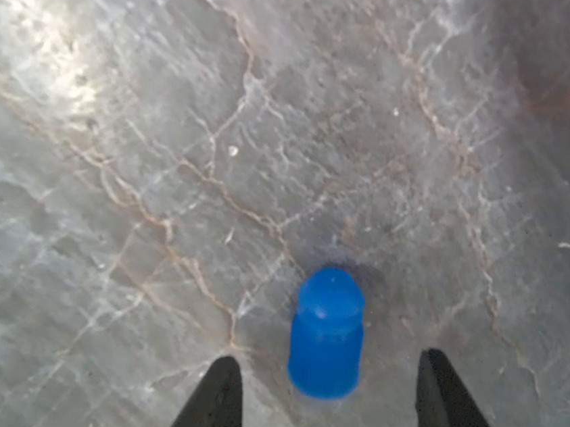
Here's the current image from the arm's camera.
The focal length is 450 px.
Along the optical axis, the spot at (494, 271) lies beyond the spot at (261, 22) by 1 in.
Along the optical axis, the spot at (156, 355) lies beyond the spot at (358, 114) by 1 in.
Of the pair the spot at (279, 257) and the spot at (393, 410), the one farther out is the spot at (393, 410).
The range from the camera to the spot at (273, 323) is 4 in.
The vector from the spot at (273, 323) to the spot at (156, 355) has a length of 1 in.
